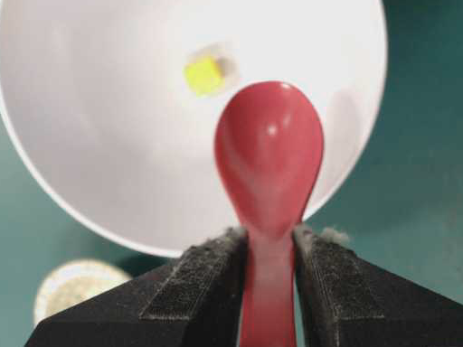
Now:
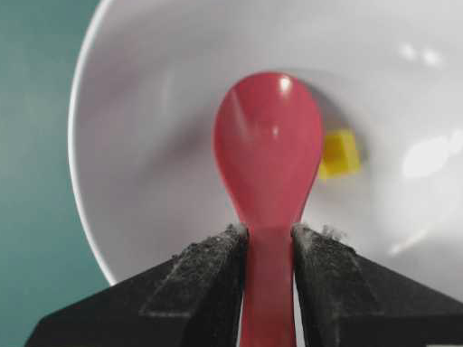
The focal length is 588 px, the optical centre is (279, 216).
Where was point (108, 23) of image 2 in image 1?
out of view
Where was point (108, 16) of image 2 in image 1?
out of view
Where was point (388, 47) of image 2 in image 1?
out of view
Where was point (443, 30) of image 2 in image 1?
out of view
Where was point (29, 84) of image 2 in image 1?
out of view
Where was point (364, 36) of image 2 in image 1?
out of view
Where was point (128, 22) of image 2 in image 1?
out of view
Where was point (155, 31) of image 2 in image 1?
out of view
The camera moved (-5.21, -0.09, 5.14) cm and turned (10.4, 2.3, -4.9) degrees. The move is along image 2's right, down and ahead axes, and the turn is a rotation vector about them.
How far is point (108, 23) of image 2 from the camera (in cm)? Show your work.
In image 1: out of view, so can't triangulate
Depth by eye ~ 19.4 cm
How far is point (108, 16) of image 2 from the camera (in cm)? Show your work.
In image 1: out of view, so can't triangulate
Depth by eye ~ 19.4 cm
